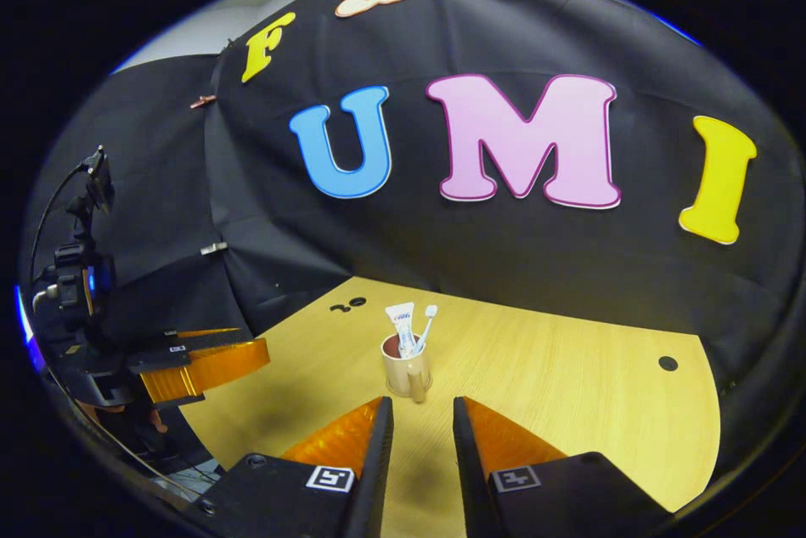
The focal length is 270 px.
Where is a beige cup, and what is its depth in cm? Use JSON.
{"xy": [407, 370], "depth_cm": 42.6}
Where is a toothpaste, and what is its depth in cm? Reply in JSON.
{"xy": [399, 312], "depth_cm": 45.7}
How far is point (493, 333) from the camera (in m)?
0.608
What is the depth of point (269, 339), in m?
0.646
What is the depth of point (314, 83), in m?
0.457
